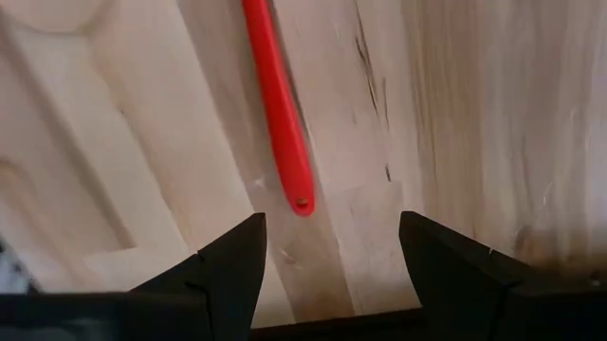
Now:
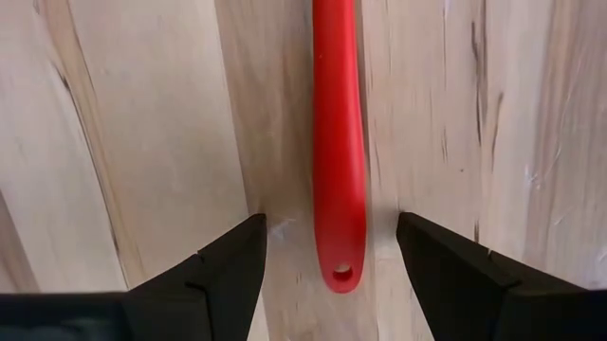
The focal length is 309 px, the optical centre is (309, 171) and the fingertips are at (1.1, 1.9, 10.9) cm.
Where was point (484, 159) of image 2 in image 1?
[382, 123]
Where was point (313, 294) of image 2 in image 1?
[289, 219]
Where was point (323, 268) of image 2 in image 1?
[291, 203]
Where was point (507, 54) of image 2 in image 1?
[382, 53]
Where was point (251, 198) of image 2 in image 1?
[240, 165]
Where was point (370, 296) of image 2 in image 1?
[325, 215]
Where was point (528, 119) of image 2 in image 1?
[405, 92]
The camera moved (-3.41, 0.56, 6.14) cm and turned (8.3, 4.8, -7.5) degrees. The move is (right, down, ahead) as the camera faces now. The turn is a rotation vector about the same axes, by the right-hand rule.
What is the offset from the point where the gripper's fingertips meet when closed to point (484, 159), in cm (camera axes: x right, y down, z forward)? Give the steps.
Same point in image 1: (382, 123)
Lens distortion: small
Corrected for the turn = (382, 123) rotated by (-8.3, -4.8, 7.5) degrees = (357, 176)
Disparity in x = 357 - 484 = -127 px
Pixels from centre = 357 - 309 = 48 px
Depth = (focal length * move right - pixels from centre * move ahead) / disparity = (309 * (-3.41) - 48 * 6.14) / (-127) = (-1053.69 - 294.72) / (-127) = -1348.41 / (-127) = 10.6 cm
Right of the camera = (x - centre x) * depth / focal length = (484 - 309) * 10.6 / 309 = 6.0 cm
Down from the camera = (y - centre y) * depth / focal length = (159 - 171) * 10.6 / 309 = -0.4 cm
Offset = (right, down, depth) - fingertips = (6.0, -0.4, 10.6) - (1.1, 1.9, 10.9) = (4.9, -2.3, -0.3) cm
Would the fingertips close on that exact spot? no
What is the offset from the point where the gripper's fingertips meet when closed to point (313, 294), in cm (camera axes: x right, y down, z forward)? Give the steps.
Same point in image 1: (289, 219)
Lens distortion: small
Corrected for the turn = (289, 219) rotated by (-8.3, -4.8, 7.5) degrees = (252, 262)
Disparity in x = 252 - 313 = -61 px
Pixels from centre = 252 - 309 = -57 px
Depth = (focal length * move right - pixels from centre * move ahead) / disparity = (309 * (-3.41) - (-57) * 6.14) / (-61) = (-1053.69 - (-349.98)) / (-61) = -703.71 / (-61) = 11.5 cm
Right of the camera = (x - centre x) * depth / focal length = (313 - 309) * 11.5 / 309 = 0.1 cm
Down from the camera = (y - centre y) * depth / focal length = (294 - 171) * 11.5 / 309 = 4.6 cm
Offset = (right, down, depth) - fingertips = (0.1, 4.6, 11.5) - (1.1, 1.9, 10.9) = (-1.0, 2.7, 0.6) cm
Would the fingertips close on that exact spot? no
